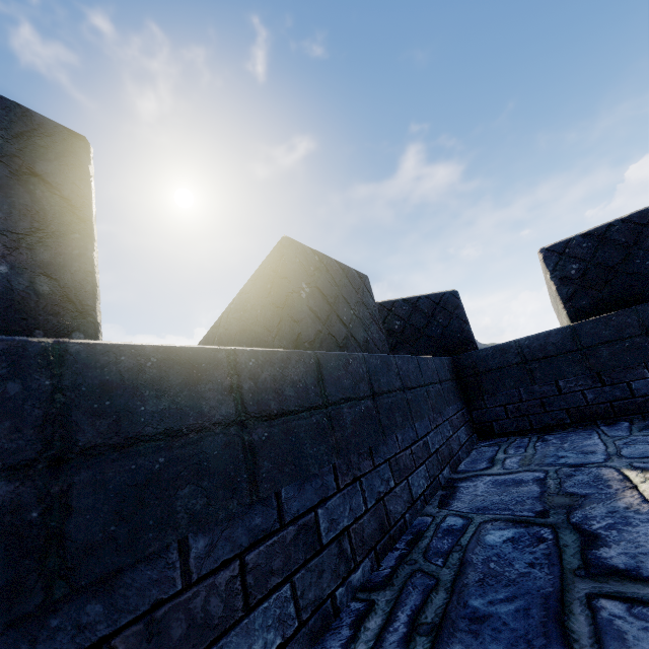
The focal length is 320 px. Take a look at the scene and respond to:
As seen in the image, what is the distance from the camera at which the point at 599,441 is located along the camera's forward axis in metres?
2.64

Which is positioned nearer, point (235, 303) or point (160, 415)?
point (160, 415)

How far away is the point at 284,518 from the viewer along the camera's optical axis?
1143mm

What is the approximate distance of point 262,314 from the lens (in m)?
2.37

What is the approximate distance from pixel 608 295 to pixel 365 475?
11.8ft

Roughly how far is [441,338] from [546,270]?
4.79ft

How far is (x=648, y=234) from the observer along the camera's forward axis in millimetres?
3379

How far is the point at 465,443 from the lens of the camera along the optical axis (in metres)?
3.35

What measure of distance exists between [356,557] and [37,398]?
51.9 inches

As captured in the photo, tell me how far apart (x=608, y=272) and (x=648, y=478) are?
2.63 m

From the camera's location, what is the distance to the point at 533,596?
106 cm

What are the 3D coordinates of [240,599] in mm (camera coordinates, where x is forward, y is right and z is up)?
(923, -238, -783)

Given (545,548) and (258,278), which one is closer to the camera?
(545,548)

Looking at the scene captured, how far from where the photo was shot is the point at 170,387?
95 centimetres

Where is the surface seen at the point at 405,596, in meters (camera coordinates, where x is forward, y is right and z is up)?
(1.22, 0.30, -1.02)

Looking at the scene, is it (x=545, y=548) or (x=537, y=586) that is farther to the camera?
(x=545, y=548)

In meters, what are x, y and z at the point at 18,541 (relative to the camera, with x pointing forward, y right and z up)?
(0.61, -0.57, -0.41)

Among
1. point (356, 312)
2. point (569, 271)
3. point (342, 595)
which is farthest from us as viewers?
point (569, 271)

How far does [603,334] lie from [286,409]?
3.58m

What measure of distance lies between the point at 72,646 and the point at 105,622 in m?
0.06

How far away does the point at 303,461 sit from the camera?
1.30m

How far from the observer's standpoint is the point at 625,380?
125 inches

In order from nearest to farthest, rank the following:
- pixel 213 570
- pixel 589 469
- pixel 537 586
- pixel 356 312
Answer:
pixel 213 570
pixel 537 586
pixel 589 469
pixel 356 312
